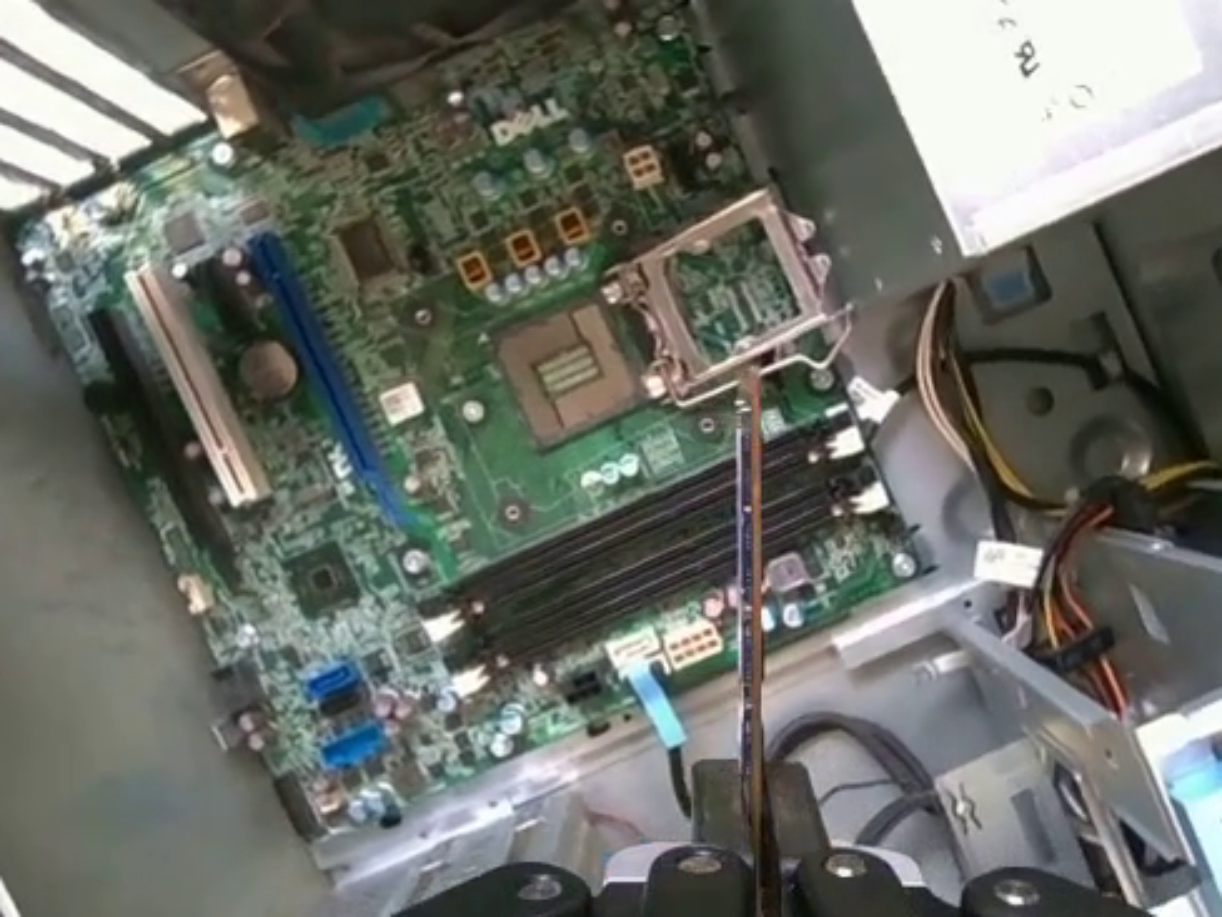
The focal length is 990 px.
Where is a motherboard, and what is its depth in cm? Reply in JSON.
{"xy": [406, 357], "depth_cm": 34.5}
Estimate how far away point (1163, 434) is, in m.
0.358
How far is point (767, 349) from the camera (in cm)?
33.2
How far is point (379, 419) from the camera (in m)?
0.347
